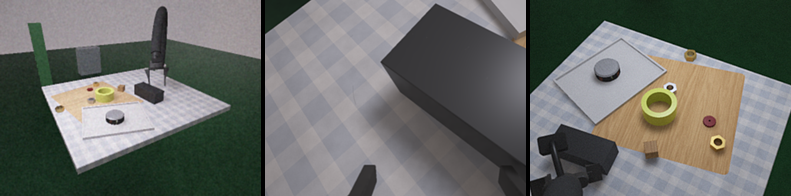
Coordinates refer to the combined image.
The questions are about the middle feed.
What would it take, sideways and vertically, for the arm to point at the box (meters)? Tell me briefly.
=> Centering the claw on the box means moving it 0.048 m right and 0.046 m up.
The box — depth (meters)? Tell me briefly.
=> The box sits 0.125 m from the camera.
